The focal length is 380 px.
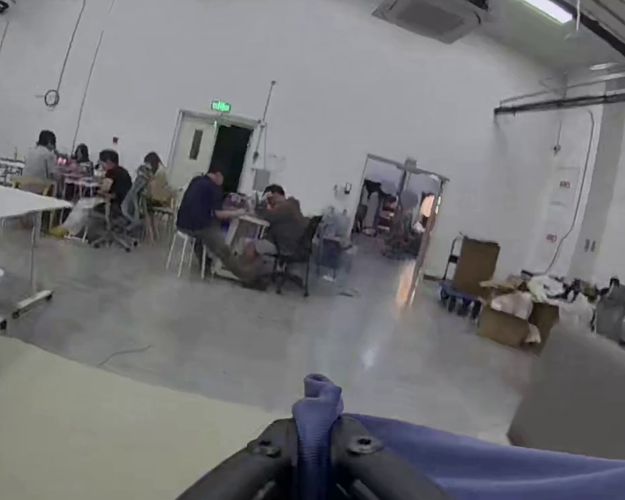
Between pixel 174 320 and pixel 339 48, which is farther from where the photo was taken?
pixel 339 48

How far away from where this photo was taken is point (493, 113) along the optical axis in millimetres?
6857

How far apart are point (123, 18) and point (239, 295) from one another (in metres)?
5.824

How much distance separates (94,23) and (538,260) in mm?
10069

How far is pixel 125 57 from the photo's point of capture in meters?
5.863

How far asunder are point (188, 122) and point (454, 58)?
5.204 m

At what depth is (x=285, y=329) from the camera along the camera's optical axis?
3.238 metres

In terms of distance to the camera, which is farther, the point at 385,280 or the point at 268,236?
the point at 385,280

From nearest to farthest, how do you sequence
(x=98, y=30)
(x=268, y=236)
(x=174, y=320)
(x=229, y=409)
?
(x=229, y=409), (x=174, y=320), (x=268, y=236), (x=98, y=30)

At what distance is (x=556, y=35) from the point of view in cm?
541.5

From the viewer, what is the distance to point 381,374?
9.168 feet

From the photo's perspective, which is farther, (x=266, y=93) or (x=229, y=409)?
(x=266, y=93)

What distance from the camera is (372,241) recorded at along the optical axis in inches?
289.80

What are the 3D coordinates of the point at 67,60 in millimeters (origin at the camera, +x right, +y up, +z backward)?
(-4610, 3590, -5685)

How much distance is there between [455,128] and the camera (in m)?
6.856

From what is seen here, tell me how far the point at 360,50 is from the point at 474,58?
2373 mm

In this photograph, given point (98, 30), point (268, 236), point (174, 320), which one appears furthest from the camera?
point (98, 30)

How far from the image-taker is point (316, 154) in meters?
6.678

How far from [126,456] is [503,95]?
8.273 m

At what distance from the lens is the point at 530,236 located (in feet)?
24.106

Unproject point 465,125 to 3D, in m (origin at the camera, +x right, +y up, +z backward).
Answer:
(2.997, 2.439, -6.861)

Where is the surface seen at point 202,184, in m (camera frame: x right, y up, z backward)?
(-1.128, 0.674, -3.780)

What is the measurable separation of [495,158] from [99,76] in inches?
307.18
